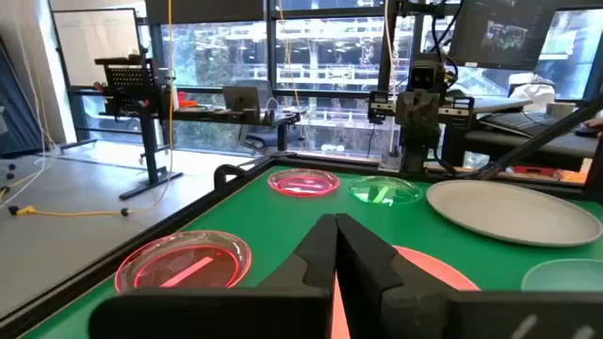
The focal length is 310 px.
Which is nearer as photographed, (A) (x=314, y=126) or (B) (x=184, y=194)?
(B) (x=184, y=194)

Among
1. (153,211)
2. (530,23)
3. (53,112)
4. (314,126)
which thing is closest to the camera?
(530,23)

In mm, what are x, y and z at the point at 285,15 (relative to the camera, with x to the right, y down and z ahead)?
(-183, -1491, 2879)

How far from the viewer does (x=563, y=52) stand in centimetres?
253.5

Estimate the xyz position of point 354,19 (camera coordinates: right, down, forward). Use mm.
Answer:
(452, -1375, 2719)

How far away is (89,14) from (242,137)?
223.3 centimetres

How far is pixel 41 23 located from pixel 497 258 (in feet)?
15.603

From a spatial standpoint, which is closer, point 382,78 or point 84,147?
point 382,78

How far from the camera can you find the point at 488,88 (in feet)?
8.089

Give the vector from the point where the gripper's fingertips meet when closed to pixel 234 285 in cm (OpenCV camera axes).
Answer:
(-9.4, 11.7, 25.5)

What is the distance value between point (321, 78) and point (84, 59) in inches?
109.98

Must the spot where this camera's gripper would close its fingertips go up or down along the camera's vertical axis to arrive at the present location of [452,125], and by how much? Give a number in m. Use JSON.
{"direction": "up", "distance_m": 0.104}

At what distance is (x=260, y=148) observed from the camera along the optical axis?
298.7cm

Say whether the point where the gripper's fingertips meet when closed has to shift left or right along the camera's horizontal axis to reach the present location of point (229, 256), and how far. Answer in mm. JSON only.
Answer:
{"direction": "left", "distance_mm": 114}

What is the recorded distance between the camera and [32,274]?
1.625 meters

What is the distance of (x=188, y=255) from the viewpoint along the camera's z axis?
1.386 ft

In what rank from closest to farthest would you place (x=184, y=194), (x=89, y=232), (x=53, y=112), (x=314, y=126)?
(x=89, y=232) → (x=184, y=194) → (x=314, y=126) → (x=53, y=112)

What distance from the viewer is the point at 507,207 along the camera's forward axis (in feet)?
1.910

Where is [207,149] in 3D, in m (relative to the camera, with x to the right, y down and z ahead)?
(-1.114, -0.270, 3.520)

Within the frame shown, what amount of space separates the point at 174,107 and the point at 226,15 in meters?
1.323

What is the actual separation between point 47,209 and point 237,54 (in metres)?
2.143

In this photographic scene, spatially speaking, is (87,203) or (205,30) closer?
(87,203)

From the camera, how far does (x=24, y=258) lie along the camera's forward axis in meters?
1.763

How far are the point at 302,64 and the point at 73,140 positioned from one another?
3.096 meters

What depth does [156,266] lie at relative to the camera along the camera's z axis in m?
0.399

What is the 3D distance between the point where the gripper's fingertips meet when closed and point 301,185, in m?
0.564

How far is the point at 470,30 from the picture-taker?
911 millimetres
